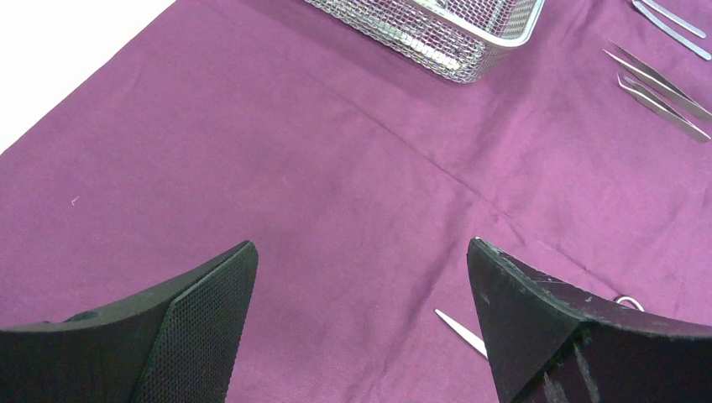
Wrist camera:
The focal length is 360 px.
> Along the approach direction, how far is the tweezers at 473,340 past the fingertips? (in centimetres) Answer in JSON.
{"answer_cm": 1.4}
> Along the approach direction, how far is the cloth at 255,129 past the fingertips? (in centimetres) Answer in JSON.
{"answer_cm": 14.4}
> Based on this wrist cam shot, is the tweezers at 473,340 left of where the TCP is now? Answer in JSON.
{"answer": false}
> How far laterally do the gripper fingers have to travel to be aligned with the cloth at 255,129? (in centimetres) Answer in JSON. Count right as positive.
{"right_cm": -8.3}
